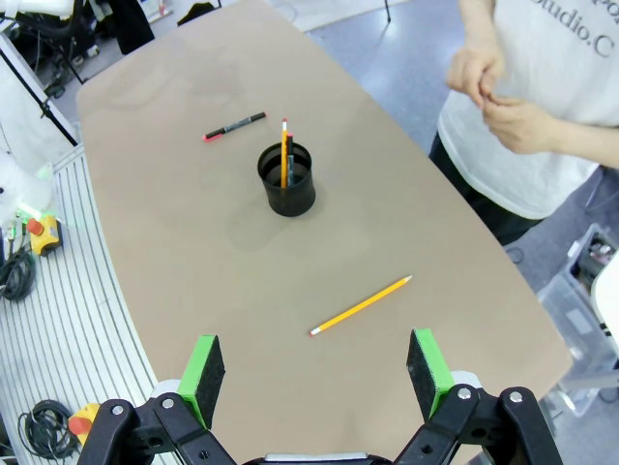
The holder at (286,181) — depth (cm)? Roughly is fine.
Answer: 55 centimeters
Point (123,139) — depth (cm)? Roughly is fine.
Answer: 69 centimeters
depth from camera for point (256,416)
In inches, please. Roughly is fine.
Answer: 19 inches
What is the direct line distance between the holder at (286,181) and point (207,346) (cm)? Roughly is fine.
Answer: 44 centimeters
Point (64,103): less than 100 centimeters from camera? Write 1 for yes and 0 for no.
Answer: 0
